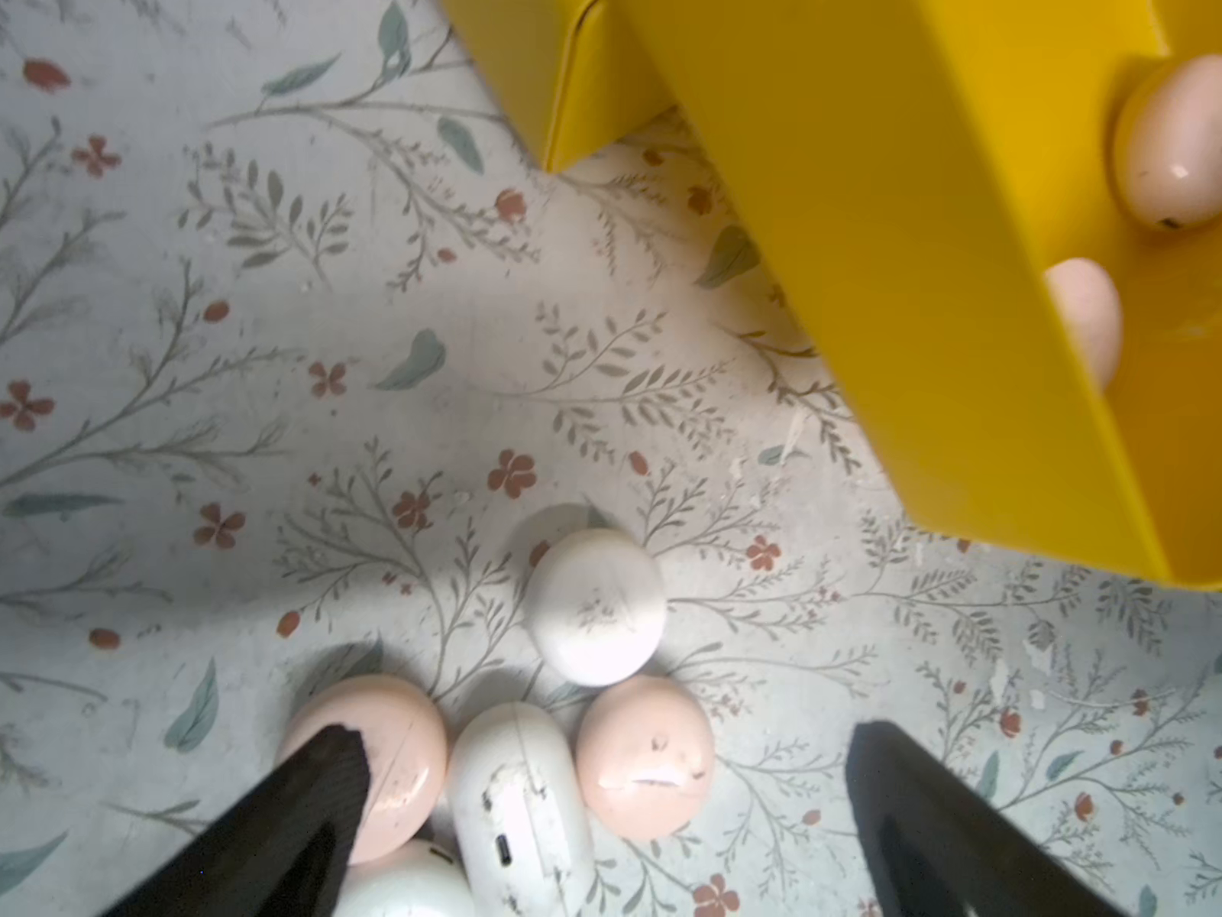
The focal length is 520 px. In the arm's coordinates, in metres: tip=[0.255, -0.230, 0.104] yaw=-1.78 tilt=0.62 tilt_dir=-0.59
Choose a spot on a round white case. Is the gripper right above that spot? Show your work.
Round white case: at (593, 607)
Going straight down, the gripper lands at: (542, 648)
Error right in the image ≈ 0.016 m
Error up in the image ≈ 0.013 m
Image right, in the arm's axes = (cos(yaw), sin(yaw)) = (cos(-1.78), sin(-1.78)) = (-0.208, -0.978)
Image up, in the arm's axes = (-sin(yaw), cos(yaw)) = (0.978, -0.208)
Move = error right × image right + error up × image up = 0.016 × (-0.208, -0.978) + 0.013 × (0.978, -0.208) = (0.009, -0.018) m
Target = tip + move = (0.255, -0.230) + (0.009, -0.018) = (0.264, -0.248) m
Length of the move = √(0.009² + (-0.018)²) = 0.02012 m
Lined up (within 0.02 m)? 0.02012 ≥ 0.02, so no
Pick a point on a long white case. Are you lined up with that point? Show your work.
Long white case: at (519, 801)
Going straight down, the gripper lands at: (542, 648)
Error right in the image ≈ -0.008 m
Error up in the image ≈ -0.040 m
Image right, in the arm's axes = (cos(yaw), sin(yaw)) = (cos(-1.78), sin(-1.78)) = (-0.208, -0.978)
Image up, in the arm's axes = (-sin(yaw), cos(yaw)) = (0.978, -0.208)
Move = error right × image right + error up × image up = -0.008 × (-0.208, -0.978) + (-0.040) × (0.978, -0.208) = (-0.037, 0.016) m
Target = tip + move = (0.255, -0.230) + (-0.037, 0.016) = (0.218, -0.214) m
Length of the move = √((-0.037)² + 0.016²) = 0.040 m
Lined up (within 0.02 m)? 0.040 ≥ 0.02, so no
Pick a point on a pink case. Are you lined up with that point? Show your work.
Pink case: at (648, 755)
Going straight down, the gripper lands at: (542, 648)
Error right in the image ≈ 0.035 m
Error up in the image ≈ -0.033 m
Image right, in the arm's axes = (cos(yaw), sin(yaw)) = (cos(-1.78), sin(-1.78)) = (-0.208, -0.978)
Image up, in the arm's axes = (-sin(yaw), cos(yaw)) = (0.978, -0.208)
Move = error right × image right + error up × image up = 0.035 × (-0.208, -0.978) + (-0.033) × (0.978, -0.208) = (-0.040, -0.027) m
Target = tip + move = (0.255, -0.230) + (-0.040, -0.027) = (0.215, -0.257) m
Length of the move = √((-0.040)² + (-0.027)²) = 0.048 m
Lined up (within 0.02 m)? 0.048 ≥ 0.02, so no
